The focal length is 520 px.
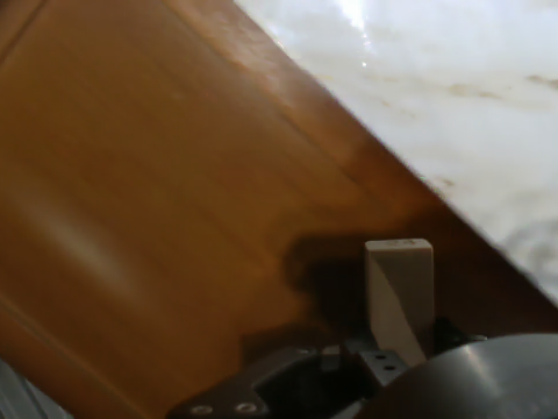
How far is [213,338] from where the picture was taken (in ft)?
0.822

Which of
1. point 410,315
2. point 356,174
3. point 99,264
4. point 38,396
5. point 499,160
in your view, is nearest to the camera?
point 410,315

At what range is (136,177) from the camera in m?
0.239

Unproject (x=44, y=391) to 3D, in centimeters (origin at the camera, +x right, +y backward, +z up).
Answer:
(-11.2, -26.0, -8.7)

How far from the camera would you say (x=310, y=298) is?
9.54 inches

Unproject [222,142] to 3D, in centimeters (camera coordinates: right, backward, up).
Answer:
(-2.5, -23.2, 2.9)

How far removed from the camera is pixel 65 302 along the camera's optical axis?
0.251 m

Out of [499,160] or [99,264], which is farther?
[499,160]

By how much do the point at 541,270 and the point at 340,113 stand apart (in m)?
0.373

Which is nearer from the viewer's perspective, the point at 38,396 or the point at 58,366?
the point at 58,366

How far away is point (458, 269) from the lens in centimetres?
23.0

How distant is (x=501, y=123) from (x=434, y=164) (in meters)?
0.070

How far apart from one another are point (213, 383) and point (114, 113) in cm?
13.3

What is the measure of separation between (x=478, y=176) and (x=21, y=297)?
394 millimetres

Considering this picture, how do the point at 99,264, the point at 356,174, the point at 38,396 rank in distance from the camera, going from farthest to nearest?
the point at 38,396 → the point at 99,264 → the point at 356,174

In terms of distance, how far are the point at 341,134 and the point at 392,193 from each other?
34mm

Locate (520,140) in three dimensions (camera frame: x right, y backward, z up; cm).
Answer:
(22.3, -47.7, 6.4)

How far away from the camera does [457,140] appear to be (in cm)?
48.3

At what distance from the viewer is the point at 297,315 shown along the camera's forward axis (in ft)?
0.803

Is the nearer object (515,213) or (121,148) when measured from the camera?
(121,148)

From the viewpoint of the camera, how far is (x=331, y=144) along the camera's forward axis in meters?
0.226

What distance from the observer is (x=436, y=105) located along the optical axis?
1.570 feet

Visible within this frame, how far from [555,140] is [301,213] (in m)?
0.349
